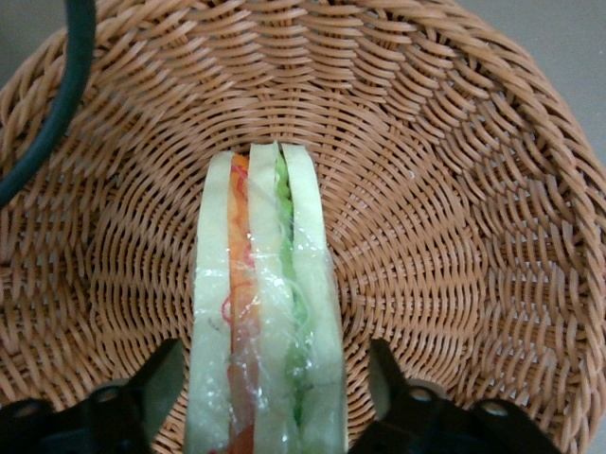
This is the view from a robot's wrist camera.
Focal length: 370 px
[request] Determine whether the sandwich at (264, 312) is located at a distance greater than 8 centimeters from the camera.
[reply] Yes
[request] Quick one: the spot at (410, 313) or the spot at (276, 360), which is farther out from the camera? Tell me briefly.
[reply] My answer is the spot at (410, 313).
[request] Depth check: is the reddish-brown wicker basket at (454, 188) in front of the spot at (295, 441) from the camera's point of view?
[reply] No
[request] Distance of the spot at (486, 82) from the lens, in cm? Tell me briefly.
[reply] It's about 14.7 centimeters away.
[request] Find the real distance, not the image one, between the sandwich at (264, 312) and the reddish-brown wicker basket at (454, 188). Use cm. Tell me briefly.
[reply] About 12.8 centimeters, straight-line.
[request] What's the camera depth reading for the spot at (291, 222), in cm? Tell me briefly.
[reply] Close to 14.4 centimeters.
[request] Report the depth value at the spot at (202, 55). Use cm. Tell me briefly.
[reply] About 16.4 centimeters.
[request] How far does the camera sit from the spot at (529, 181), in cm? Tell me briefly.
[reply] It's roughly 16.2 centimeters from the lens.
